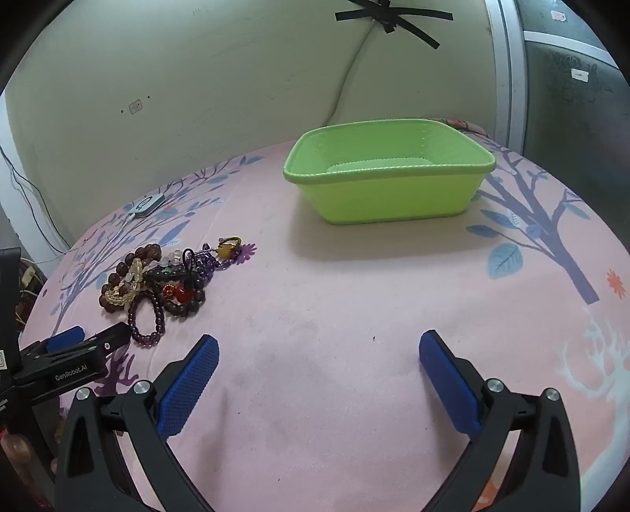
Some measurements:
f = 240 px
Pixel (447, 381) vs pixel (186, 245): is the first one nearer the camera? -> yes
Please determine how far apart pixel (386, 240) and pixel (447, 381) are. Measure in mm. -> 118
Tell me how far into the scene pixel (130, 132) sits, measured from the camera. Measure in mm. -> 336
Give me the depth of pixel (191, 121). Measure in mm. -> 357
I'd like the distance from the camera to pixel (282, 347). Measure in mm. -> 131
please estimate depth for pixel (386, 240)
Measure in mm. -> 175
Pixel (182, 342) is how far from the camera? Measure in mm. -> 144
